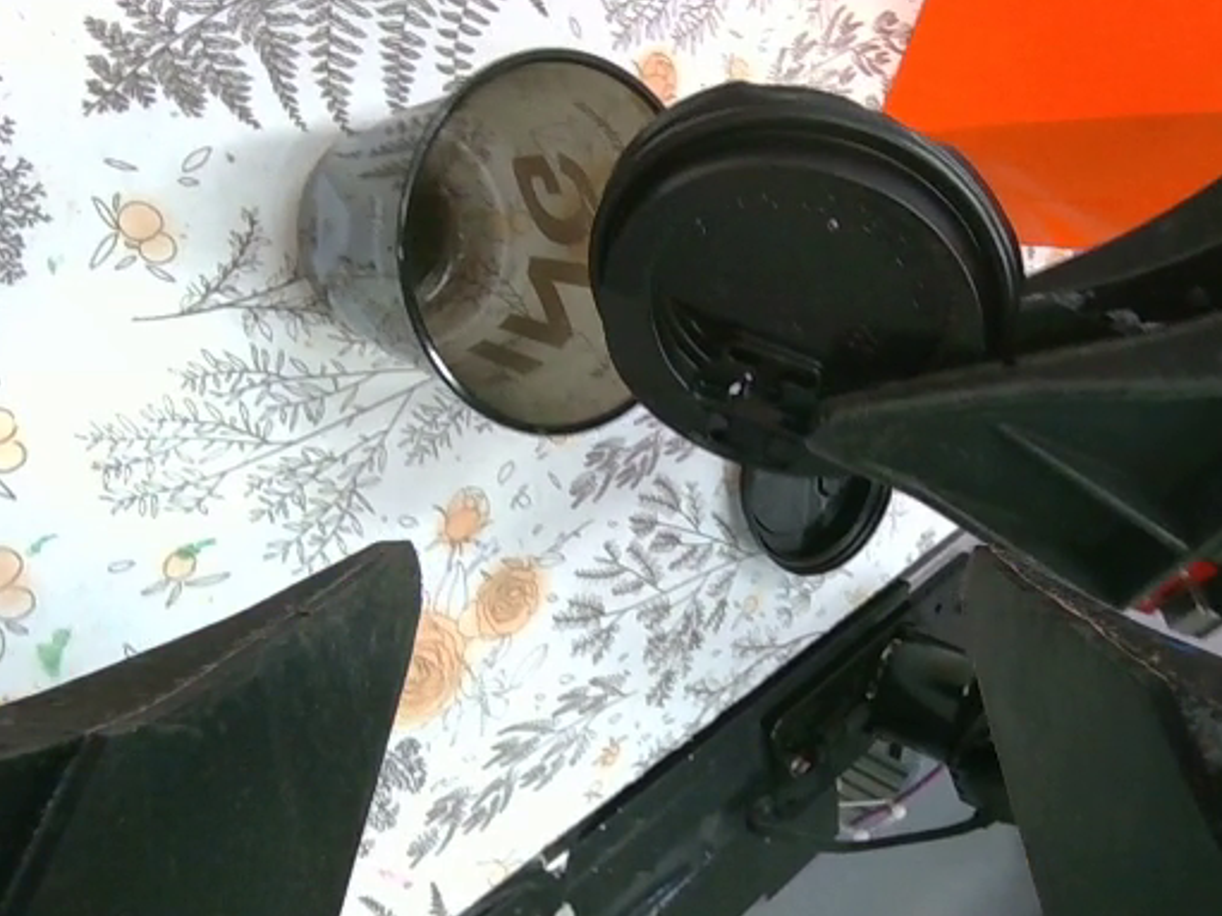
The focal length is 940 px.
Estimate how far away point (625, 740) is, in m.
0.403
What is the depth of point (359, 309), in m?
0.240
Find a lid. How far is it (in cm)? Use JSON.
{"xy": [797, 254], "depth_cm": 17.9}
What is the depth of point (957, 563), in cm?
57.7
